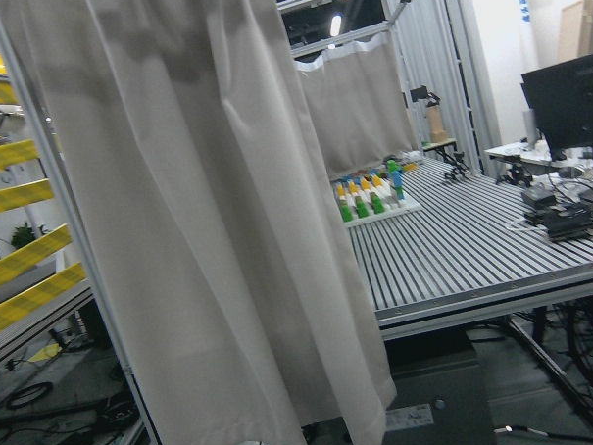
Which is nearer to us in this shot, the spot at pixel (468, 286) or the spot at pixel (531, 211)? spot at pixel (468, 286)
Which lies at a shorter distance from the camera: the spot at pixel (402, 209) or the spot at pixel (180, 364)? spot at pixel (180, 364)
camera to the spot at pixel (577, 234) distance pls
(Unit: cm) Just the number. 102.3
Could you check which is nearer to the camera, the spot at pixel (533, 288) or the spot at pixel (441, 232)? spot at pixel (533, 288)
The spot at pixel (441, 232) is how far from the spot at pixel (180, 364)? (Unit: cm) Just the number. 85.2
